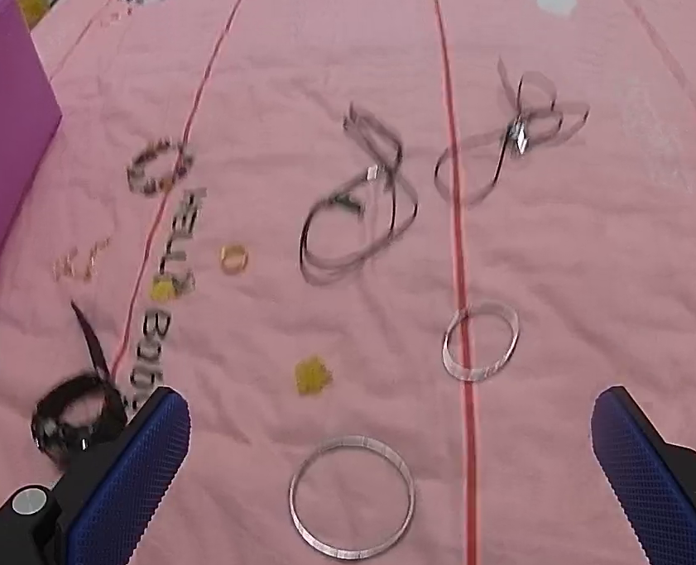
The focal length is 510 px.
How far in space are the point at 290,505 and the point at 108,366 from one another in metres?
0.17

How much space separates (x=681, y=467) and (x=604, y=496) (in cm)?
21.2

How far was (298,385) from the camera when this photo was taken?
0.31 meters

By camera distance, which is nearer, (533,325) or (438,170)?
(533,325)

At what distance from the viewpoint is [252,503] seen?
0.28 metres

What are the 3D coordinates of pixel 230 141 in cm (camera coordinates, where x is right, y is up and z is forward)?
(-10.7, 12.6, 43.6)

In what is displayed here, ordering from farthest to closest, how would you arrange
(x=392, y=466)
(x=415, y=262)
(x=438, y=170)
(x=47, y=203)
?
(x=47, y=203), (x=438, y=170), (x=415, y=262), (x=392, y=466)

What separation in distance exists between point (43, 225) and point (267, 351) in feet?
0.89

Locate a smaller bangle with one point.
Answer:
[482, 344]

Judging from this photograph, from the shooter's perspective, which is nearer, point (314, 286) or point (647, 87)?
point (314, 286)

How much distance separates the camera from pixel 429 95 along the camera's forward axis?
429mm

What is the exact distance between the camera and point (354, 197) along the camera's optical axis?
1.253 ft

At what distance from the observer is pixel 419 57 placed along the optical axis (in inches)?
18.18

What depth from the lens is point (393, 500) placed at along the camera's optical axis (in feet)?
0.88

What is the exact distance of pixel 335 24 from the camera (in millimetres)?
511

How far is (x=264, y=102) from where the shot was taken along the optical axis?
45.5 cm

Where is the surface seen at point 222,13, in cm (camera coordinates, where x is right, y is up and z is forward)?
(-16.4, 33.3, 56.0)

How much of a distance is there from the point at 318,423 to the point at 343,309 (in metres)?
0.08

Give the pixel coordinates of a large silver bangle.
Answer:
(352, 499)
